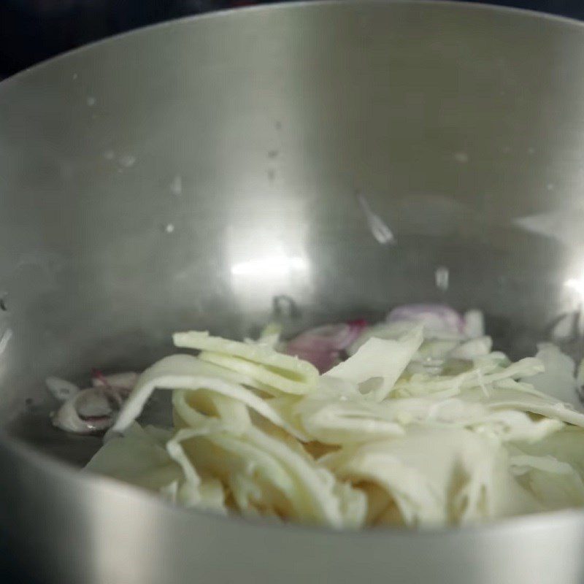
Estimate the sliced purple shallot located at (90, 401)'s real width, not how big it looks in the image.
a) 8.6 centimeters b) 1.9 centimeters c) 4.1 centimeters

b) 1.9 centimeters

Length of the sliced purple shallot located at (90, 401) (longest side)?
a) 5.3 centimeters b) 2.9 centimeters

b) 2.9 centimeters

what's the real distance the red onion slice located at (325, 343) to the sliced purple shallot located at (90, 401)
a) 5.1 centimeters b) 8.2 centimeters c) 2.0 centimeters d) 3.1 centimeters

b) 8.2 centimeters

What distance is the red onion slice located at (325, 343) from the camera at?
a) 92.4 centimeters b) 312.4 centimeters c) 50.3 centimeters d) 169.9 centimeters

c) 50.3 centimeters

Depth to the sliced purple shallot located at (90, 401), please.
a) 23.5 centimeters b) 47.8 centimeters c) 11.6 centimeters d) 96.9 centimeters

b) 47.8 centimeters

